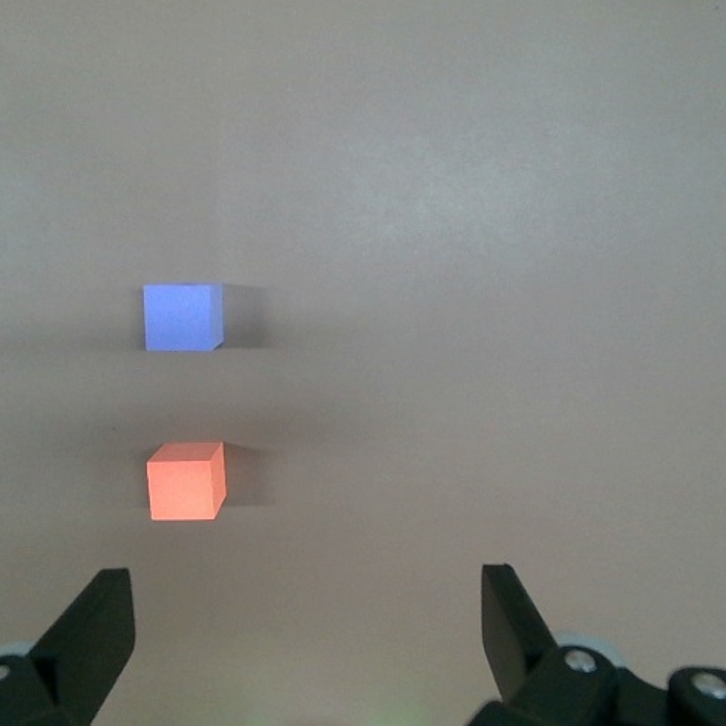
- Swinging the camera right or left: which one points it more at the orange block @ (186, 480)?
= left
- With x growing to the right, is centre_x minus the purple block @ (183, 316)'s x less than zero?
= no
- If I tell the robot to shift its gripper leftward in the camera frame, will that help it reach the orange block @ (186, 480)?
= yes
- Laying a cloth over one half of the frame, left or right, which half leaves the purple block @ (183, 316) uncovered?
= right
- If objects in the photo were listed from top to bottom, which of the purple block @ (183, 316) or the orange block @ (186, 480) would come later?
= the orange block
